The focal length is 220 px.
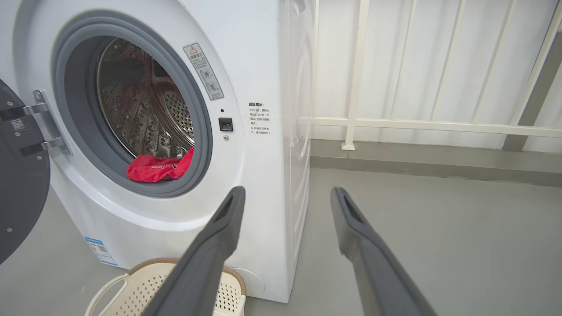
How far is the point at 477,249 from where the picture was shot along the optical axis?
60.8 centimetres

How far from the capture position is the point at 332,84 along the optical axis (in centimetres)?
102.7

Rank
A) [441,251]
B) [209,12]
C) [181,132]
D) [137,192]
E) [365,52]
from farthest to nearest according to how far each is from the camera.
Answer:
[365,52] > [181,132] > [441,251] > [137,192] > [209,12]

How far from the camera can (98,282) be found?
58.4 cm

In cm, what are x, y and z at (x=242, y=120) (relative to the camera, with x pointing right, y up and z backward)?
(-5.4, 5.1, -30.9)

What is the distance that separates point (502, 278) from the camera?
523 mm

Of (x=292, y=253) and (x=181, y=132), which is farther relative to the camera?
(x=181, y=132)

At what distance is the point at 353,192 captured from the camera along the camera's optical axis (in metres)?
0.889

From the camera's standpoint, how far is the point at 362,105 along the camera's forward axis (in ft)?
3.469

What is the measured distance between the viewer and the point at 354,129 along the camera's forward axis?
1151 mm

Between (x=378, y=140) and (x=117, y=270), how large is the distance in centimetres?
122.5

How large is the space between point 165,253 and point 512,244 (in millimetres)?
986

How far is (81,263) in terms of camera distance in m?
0.646

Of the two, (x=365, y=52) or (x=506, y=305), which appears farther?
(x=365, y=52)

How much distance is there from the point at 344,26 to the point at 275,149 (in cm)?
86.4

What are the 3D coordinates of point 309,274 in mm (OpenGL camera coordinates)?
(80, -319, -575)

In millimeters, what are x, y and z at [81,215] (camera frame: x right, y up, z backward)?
(-490, -147, -513)

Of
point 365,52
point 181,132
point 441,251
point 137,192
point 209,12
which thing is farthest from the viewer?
point 365,52

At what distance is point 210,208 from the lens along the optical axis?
427 mm

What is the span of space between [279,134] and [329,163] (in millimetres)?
789

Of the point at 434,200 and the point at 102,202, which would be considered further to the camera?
the point at 434,200

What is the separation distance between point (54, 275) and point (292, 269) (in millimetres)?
731

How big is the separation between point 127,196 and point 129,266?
24.3 cm
